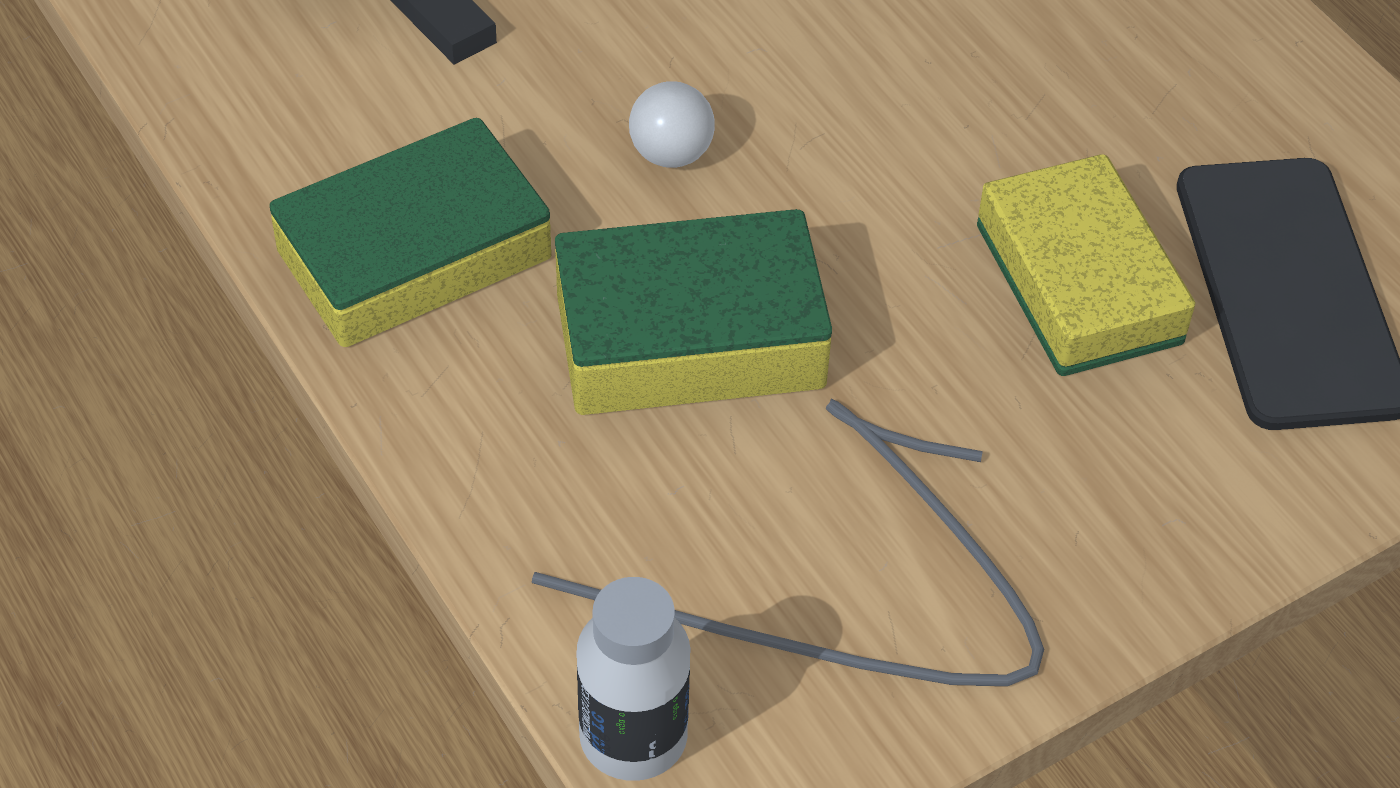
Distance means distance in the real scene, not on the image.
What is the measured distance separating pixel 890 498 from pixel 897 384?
6.1cm

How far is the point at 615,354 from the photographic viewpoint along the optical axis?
1042 millimetres

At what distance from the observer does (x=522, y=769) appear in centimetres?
188.4

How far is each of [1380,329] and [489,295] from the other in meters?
0.397

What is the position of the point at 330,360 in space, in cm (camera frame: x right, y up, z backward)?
(-16.2, 1.5, -108.8)

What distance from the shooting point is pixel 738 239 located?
1.082m

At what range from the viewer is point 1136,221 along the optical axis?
110.9 cm

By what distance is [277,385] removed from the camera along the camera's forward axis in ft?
6.898

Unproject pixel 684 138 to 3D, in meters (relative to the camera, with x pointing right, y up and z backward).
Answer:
(-0.007, 0.117, -1.135)

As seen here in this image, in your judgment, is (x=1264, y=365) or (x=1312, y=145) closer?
(x=1264, y=365)

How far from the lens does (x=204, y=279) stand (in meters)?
2.172

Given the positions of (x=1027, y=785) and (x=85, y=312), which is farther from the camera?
(x=85, y=312)

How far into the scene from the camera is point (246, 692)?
1.919 metres

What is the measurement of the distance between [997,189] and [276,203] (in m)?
0.323

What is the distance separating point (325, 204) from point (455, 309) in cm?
7.4

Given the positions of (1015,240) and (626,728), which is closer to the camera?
(626,728)

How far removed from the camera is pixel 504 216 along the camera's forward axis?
3.603 feet
